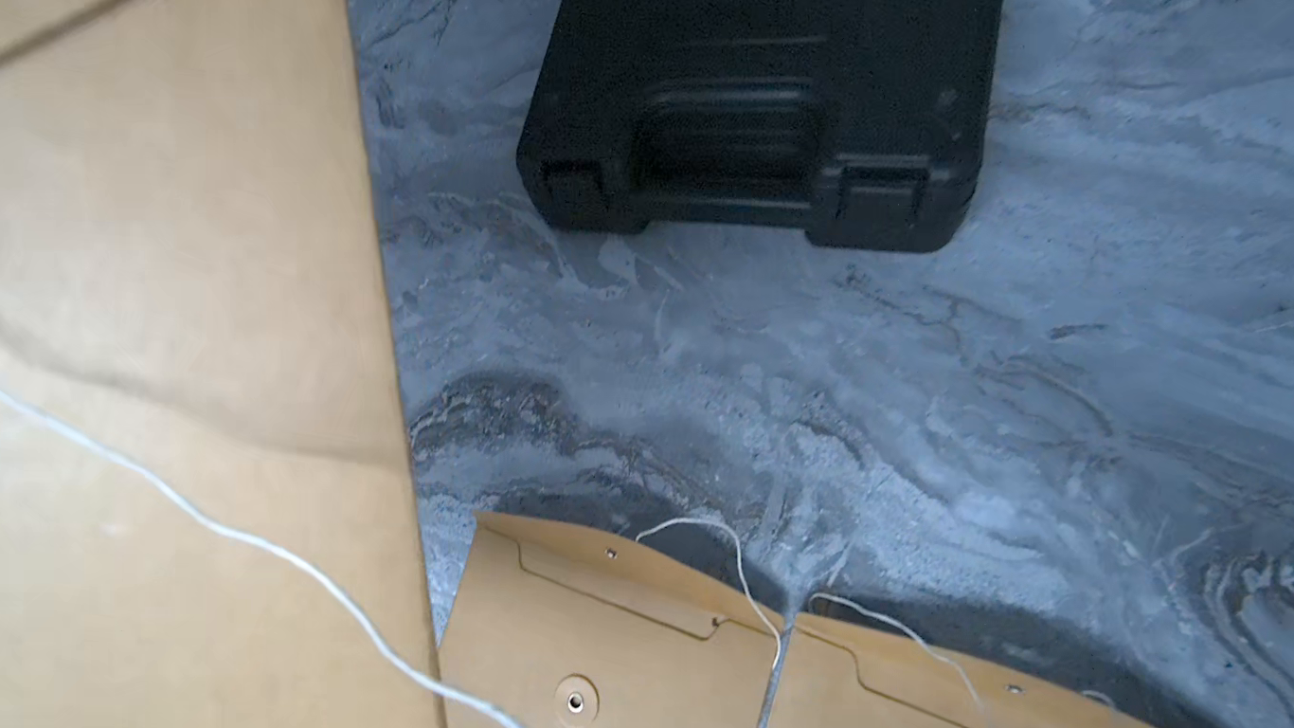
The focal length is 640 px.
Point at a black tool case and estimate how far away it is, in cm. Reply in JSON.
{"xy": [766, 78], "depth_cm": 32.2}
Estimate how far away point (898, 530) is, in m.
0.306
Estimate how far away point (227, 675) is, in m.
0.147
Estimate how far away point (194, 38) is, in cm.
11.4
